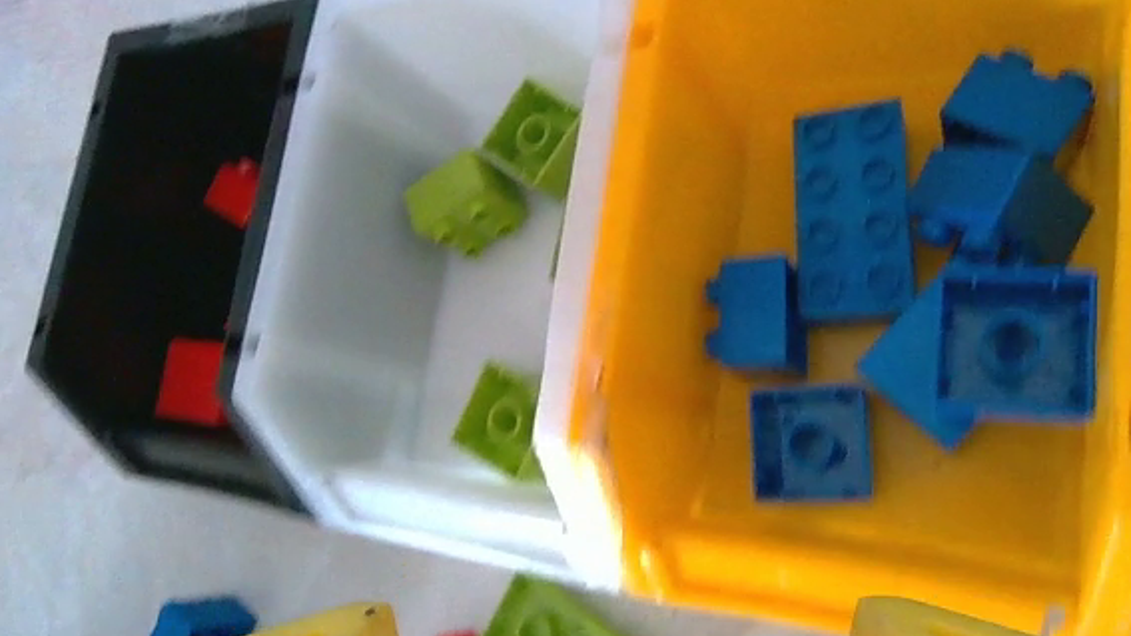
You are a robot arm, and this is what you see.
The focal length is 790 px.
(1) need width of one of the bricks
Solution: 0.032 m.
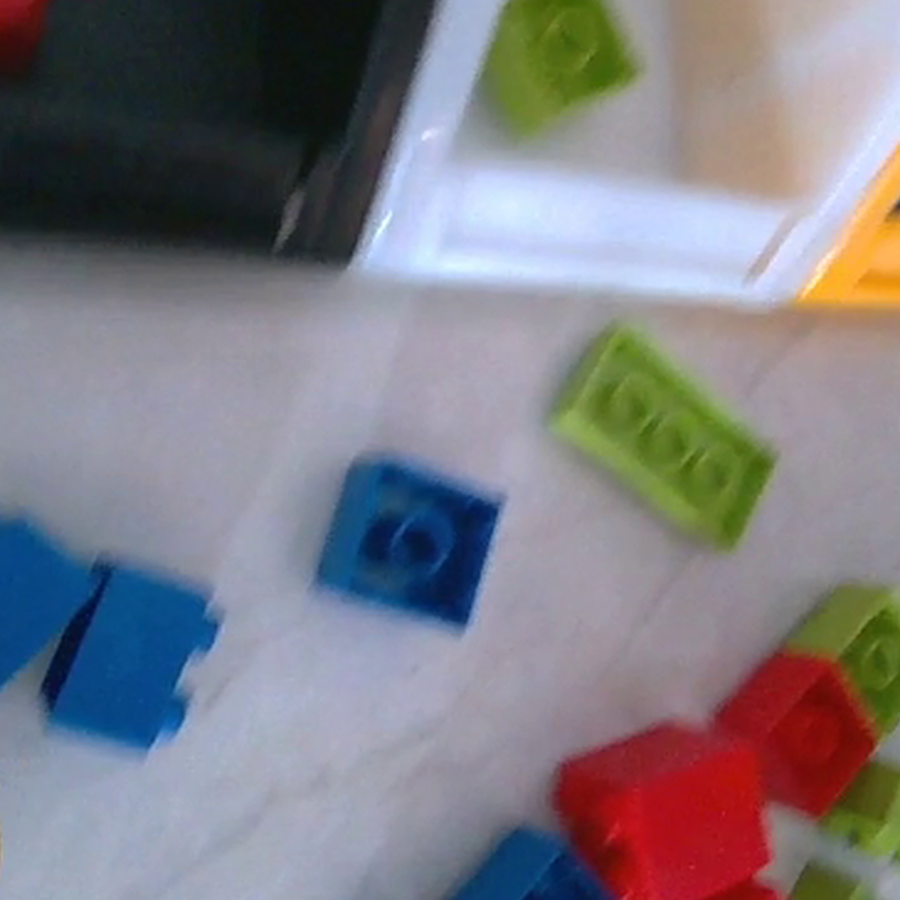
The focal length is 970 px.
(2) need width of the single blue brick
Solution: 0.035 m.
